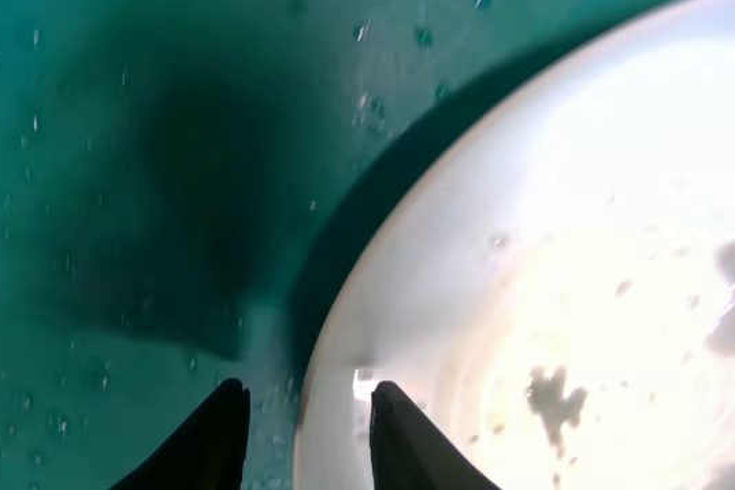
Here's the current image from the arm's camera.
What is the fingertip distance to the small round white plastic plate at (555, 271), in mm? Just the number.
63
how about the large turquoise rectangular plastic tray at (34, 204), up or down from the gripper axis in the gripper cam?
up
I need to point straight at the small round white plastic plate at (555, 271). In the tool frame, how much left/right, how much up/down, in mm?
right: 56; up: 23
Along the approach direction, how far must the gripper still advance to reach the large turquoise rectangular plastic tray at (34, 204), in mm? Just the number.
17
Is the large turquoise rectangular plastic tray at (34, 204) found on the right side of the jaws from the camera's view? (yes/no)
no
